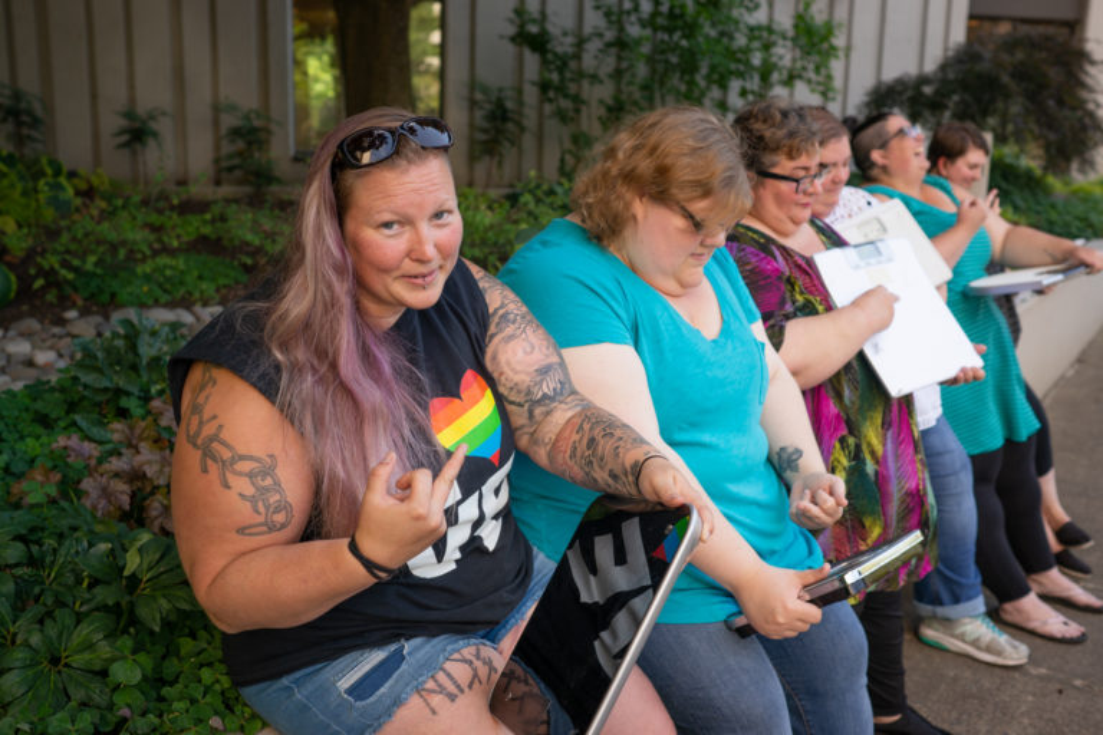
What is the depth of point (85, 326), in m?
4.65
